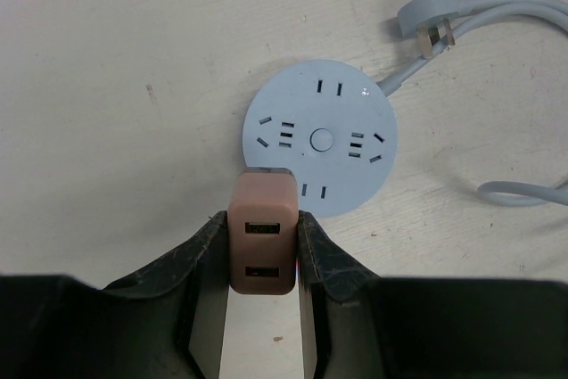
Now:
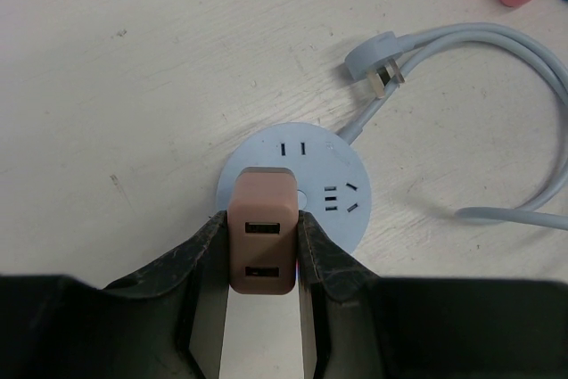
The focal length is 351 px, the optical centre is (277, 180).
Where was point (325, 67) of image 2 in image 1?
[378, 15]
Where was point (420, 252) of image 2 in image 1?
[433, 219]
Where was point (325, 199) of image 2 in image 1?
[351, 144]
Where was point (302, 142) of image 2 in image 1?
[340, 83]
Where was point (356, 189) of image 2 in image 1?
[382, 141]
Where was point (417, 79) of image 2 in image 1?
[468, 46]
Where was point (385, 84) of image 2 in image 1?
[433, 44]
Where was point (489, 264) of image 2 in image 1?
[498, 244]
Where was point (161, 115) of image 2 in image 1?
[206, 33]
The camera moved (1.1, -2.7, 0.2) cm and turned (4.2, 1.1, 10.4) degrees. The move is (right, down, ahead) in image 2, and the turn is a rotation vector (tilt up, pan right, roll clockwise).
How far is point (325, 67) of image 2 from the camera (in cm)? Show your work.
Match in image 1: (378, 15)
Lens distortion: small
Without the rotation = (378, 15) rotated by (-4.2, -1.1, -10.4) degrees = (340, 32)
Shift in y = 32 - 67 = -35 px
Pixels from centre = 32 - 180 = -148 px
Depth = (focal length × move down - pixels from centre × move ahead) / shift = (351 × (-2.7) - (-148) × 0.2) / (-35) = (-947.7 - (-29.6)) / (-35) = -918.1 / (-35) = 26.2 cm
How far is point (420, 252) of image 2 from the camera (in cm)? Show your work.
Match in image 1: (433, 219)
Lens distortion: small
Without the rotation = (433, 219) rotated by (-4.2, -1.1, -10.4) degrees = (433, 216)
Shift in y = 216 - 252 = -36 px
Pixels from centre = 216 - 180 = 36 px
Depth = (focal length × move down - pixels from centre × move ahead) / shift = (351 × (-2.7) - 36 × 0.2) / (-36) = (-947.7 - 7.2) / (-36) = -954.9 / (-36) = 26.5 cm
